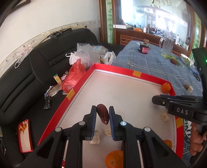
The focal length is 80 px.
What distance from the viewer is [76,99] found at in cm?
17.5

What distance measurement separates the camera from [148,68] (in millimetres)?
286

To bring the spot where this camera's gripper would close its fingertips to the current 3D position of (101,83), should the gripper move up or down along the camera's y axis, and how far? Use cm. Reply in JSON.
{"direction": "up", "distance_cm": 4.7}

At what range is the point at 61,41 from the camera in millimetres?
732

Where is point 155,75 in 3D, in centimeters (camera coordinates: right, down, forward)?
(20.0, -4.6, 25.7)

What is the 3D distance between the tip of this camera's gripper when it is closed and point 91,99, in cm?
5.4

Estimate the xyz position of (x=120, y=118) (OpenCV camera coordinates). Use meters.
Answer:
(0.020, 0.035, 0.086)

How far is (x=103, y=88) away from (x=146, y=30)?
3.780ft

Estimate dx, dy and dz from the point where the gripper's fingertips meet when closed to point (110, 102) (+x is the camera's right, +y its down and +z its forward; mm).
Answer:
(18, -2, 42)

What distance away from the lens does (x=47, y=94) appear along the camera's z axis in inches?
24.78

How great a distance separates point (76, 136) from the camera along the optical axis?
0.056 metres

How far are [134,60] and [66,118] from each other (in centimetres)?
33.8

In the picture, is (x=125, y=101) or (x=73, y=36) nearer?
(x=125, y=101)

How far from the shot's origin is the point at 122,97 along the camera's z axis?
0.184 m

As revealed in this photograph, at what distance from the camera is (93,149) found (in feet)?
0.334

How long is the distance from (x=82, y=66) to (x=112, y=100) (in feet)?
1.741

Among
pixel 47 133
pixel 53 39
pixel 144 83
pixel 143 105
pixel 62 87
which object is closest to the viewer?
pixel 47 133

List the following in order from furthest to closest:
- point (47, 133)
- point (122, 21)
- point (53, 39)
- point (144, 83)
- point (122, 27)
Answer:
point (122, 21) → point (122, 27) → point (53, 39) → point (144, 83) → point (47, 133)

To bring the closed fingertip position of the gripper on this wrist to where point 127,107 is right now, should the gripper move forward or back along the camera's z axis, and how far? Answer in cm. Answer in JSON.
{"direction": "forward", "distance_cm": 3.4}

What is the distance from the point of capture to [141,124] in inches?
5.30

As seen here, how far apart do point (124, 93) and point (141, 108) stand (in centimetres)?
5.7

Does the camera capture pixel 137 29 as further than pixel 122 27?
No

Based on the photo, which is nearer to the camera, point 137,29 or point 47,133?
point 47,133

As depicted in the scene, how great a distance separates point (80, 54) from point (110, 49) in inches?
21.33

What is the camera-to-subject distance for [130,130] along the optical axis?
0.206ft

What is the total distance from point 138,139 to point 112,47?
1.213 m

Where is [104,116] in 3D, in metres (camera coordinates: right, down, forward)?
(0.003, 0.040, 0.106)
